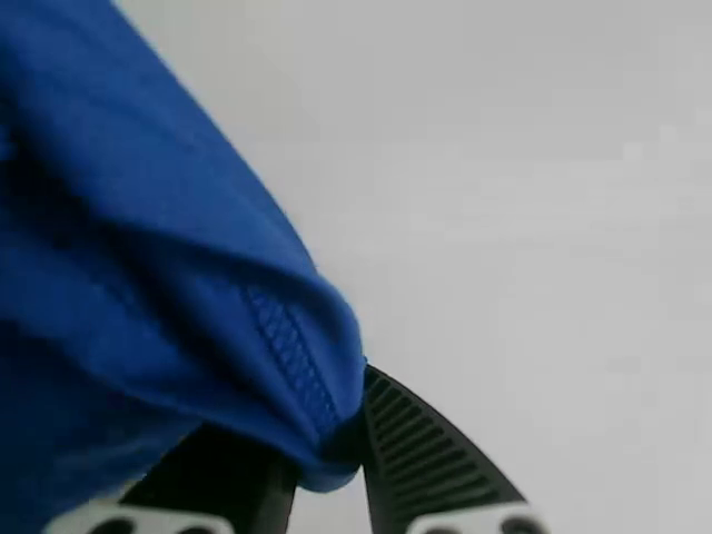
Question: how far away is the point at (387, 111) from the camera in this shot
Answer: about 9.9 inches

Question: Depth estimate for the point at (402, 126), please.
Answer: about 9.9 inches

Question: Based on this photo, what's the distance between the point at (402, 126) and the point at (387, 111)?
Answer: about 0.4 inches

